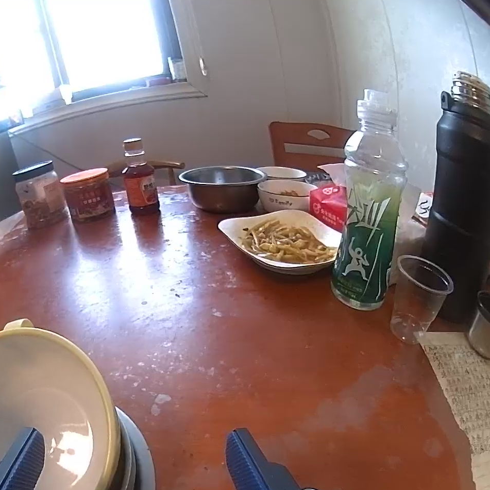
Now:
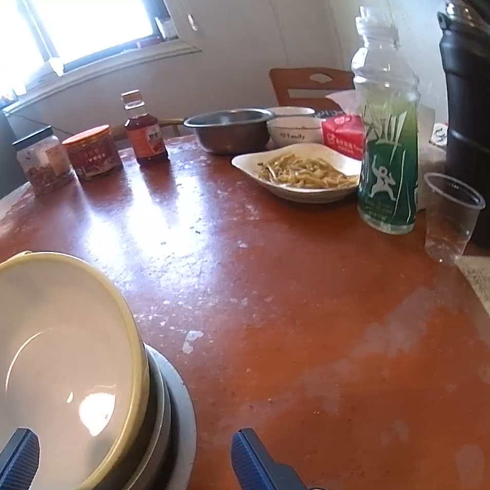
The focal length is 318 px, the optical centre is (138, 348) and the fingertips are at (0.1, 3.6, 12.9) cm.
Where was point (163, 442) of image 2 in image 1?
out of view
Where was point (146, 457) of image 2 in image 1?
out of view
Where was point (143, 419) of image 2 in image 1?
[115, 472]
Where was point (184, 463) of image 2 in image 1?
out of view
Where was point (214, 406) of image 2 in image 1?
[173, 466]
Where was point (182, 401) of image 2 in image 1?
[145, 461]
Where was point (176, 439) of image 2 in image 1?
out of view
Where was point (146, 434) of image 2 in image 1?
[116, 486]
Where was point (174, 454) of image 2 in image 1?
out of view
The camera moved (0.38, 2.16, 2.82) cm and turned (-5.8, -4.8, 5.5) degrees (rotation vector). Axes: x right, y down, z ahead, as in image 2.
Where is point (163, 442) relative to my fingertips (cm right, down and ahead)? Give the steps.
Match in image 1: out of view, so can't triangulate
Depth by eye ≈ 12.4 cm
Right of the camera = (x - centre x) · depth / focal length = (163 - 138) · 12.4 / 318 = 1.0 cm
Down from the camera = (y - centre y) · depth / focal length = (442 - 348) · 12.4 / 318 = 3.7 cm
From the fingertips = (right, down, depth) - fingertips = (1.0, 3.7, 12.4) - (0.1, 3.6, 12.9) = (0.9, 0.1, -0.5) cm
Would the fingertips close on that exact spot? yes
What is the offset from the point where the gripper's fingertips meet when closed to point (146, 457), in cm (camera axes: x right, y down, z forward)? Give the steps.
Match in image 1: out of view, so can't triangulate
Depth by eye ≈ 11.6 cm
Right of the camera = (x - centre x) · depth / focal length = (146 - 138) · 11.6 / 318 = 0.3 cm
Down from the camera = (y - centre y) · depth / focal length = (457 - 348) · 11.6 / 318 = 4.0 cm
From the fingertips = (right, down, depth) - fingertips = (0.3, 4.0, 11.6) - (0.1, 3.6, 12.9) = (0.2, 0.4, -1.3) cm
Would the fingertips close on that exact spot? yes
